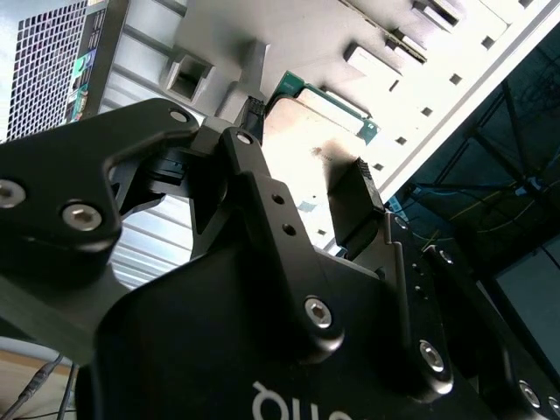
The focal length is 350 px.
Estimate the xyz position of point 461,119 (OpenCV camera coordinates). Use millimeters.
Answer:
(197, -96, 370)

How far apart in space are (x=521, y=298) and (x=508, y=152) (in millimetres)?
545

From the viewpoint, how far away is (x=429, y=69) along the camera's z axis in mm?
340

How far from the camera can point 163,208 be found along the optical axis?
0.45 meters

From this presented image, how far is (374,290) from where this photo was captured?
0.310 feet

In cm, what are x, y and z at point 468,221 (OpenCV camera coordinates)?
(84.2, 5.8, 152.5)

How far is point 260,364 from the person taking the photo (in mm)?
62

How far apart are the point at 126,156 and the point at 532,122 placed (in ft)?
5.13

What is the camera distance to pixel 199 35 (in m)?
0.32

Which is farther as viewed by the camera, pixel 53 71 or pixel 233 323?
pixel 53 71

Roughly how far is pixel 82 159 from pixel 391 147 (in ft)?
1.21

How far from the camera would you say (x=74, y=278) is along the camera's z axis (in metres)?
0.06

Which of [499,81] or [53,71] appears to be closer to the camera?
[53,71]

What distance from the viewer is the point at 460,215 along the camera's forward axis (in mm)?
1502

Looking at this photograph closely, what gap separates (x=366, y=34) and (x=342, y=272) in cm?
29.0

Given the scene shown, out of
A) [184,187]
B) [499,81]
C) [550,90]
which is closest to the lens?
[184,187]

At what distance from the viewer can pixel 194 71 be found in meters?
0.32

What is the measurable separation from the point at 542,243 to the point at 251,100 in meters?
1.38

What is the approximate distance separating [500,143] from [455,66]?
46.09 inches

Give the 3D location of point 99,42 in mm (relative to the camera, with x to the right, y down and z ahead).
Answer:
(-159, -148, 306)

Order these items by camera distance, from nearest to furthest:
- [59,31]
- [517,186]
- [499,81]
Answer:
[59,31], [499,81], [517,186]

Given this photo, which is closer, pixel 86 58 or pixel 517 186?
pixel 86 58

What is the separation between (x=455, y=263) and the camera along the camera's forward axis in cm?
12.5
